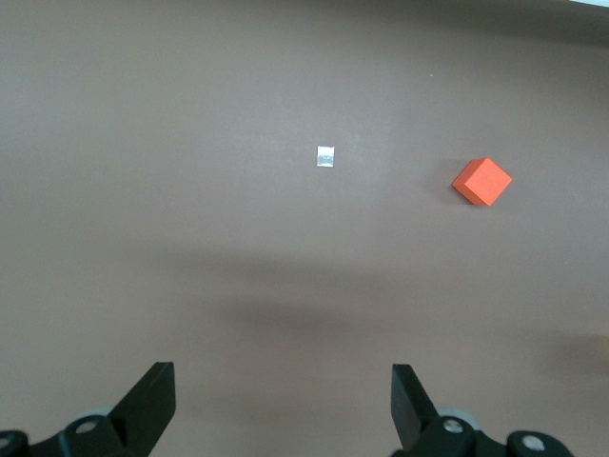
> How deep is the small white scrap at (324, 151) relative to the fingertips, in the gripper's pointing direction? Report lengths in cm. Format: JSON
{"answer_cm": 40.2}
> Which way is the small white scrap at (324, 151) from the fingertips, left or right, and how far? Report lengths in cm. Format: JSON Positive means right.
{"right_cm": 3.6}
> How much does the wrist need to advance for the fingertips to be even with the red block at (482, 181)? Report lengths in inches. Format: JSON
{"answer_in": 14.0}
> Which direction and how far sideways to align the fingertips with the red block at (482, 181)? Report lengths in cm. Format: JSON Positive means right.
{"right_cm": 25.3}
